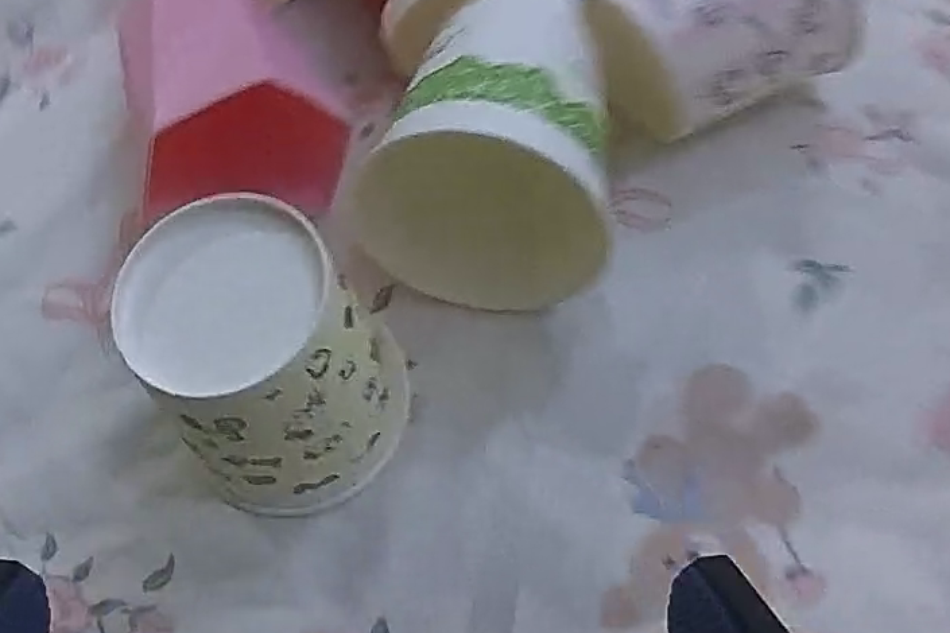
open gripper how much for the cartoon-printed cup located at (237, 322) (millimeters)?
The breadth of the cartoon-printed cup located at (237, 322) is about 49 millimeters.
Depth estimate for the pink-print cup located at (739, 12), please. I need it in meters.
Seen from the camera, the pink-print cup located at (739, 12) lies at a depth of 0.205 meters.
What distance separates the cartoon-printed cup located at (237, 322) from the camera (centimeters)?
The cartoon-printed cup located at (237, 322) sits 18.5 centimeters from the camera.
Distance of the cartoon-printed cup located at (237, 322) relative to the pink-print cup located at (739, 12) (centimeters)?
Measured point to point, the pink-print cup located at (739, 12) and the cartoon-printed cup located at (237, 322) are 16.3 centimeters apart.
